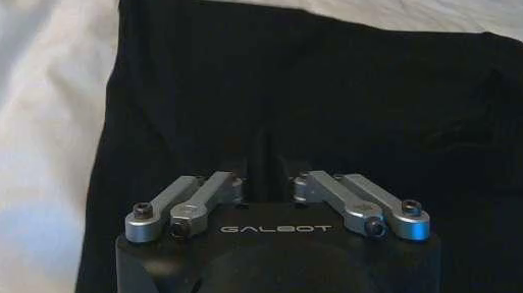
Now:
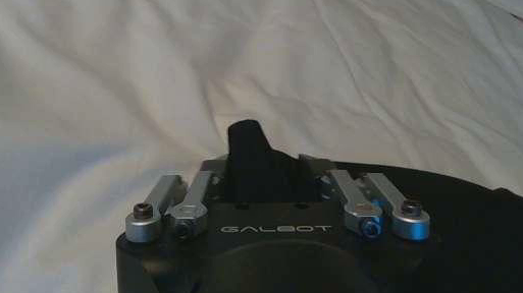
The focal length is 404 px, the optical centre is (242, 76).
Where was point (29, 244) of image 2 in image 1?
[35, 44]
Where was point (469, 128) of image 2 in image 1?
[324, 2]
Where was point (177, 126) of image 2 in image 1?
[108, 2]
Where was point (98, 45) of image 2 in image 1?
out of view
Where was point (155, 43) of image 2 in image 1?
out of view
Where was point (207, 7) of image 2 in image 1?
out of view
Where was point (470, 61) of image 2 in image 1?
out of view
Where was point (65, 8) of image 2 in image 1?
out of view
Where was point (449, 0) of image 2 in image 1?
out of view
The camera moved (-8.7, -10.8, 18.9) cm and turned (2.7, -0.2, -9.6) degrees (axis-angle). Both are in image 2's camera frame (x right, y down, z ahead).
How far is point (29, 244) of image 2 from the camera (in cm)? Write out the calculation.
Match in image 1: (35, 44)
Lens distortion: small
Corrected for the turn = (35, 44) rotated by (-2.7, 0.2, 9.6) degrees = (44, 29)
Disparity in y = 29 - 244 = -215 px
Pixels from centre = 29 - 76 = -47 px
Depth = (focal length * move down - pixels from centre * move ahead) / disparity = (404 * (-10.8) - (-47) * 18.9) / (-215) = (-4363.2 - (-888.3)) / (-215) = -3474.9 / (-215) = 16.2 cm
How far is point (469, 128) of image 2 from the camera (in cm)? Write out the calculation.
Match in image 1: (324, 2)
Lens distortion: small
Corrected for the turn = (324, 2) rotated by (-2.7, 0.2, 9.6) degrees = (334, 36)
Disparity in x = 334 - 469 = -135 px
Pixels from centre = 334 - 242 = 92 px
Depth = (focal length * move right - pixels from centre * move ahead) / disparity = (404 * (-8.7) - 92 * 18.9) / (-135) = (-3514.8 - 1738.8) / (-135) = -5253.6 / (-135) = 38.9 cm
